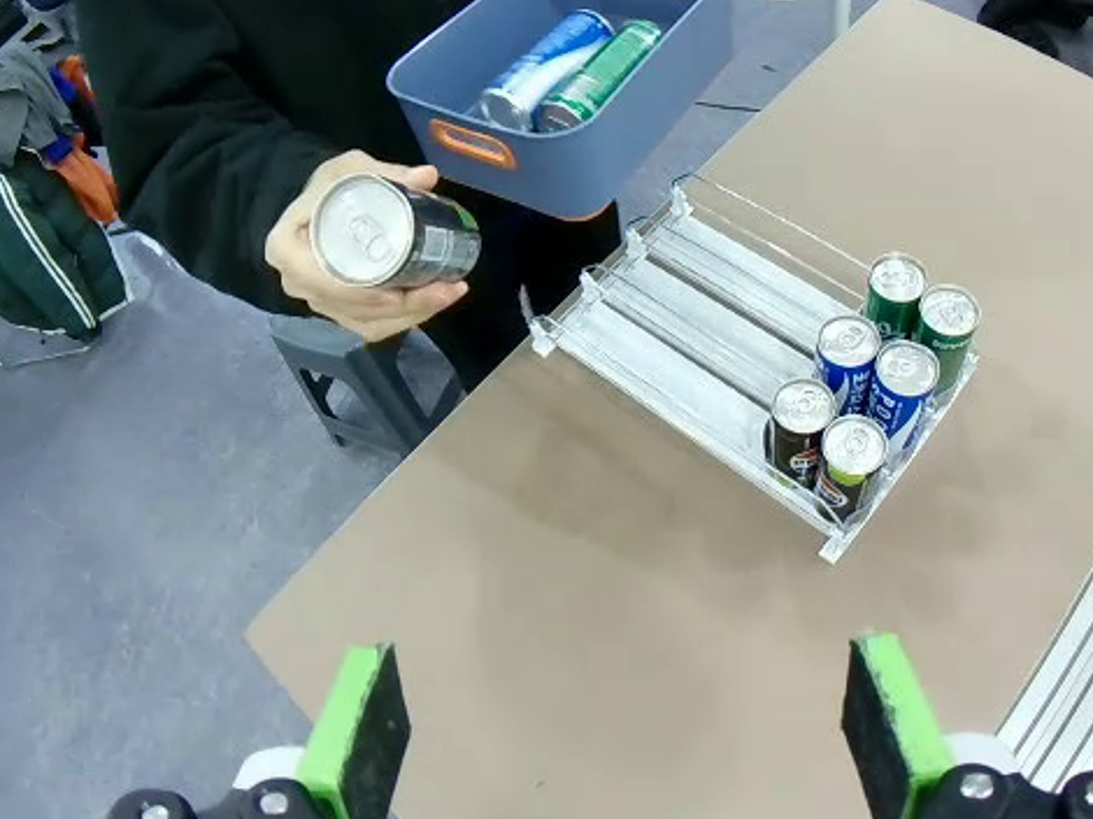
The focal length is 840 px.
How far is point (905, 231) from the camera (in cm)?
87.6
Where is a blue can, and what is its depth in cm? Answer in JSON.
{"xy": [847, 347], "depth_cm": 65.7}
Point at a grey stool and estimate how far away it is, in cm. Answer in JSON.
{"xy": [322, 352], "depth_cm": 150.7}
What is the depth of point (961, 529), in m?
0.711
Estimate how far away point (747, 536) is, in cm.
73.8
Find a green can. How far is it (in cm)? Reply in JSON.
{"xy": [945, 308], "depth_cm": 66.2}
